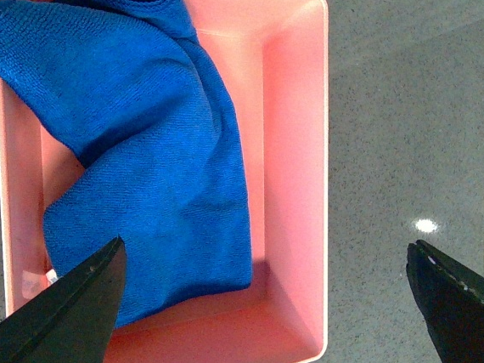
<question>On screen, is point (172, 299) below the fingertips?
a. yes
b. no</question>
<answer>a. yes</answer>
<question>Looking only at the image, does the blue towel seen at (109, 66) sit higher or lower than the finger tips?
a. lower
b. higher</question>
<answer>b. higher</answer>
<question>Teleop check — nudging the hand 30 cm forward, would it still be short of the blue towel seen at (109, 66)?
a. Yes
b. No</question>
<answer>b. No</answer>
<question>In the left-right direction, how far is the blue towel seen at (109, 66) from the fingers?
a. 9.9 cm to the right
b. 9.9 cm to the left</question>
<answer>b. 9.9 cm to the left</answer>
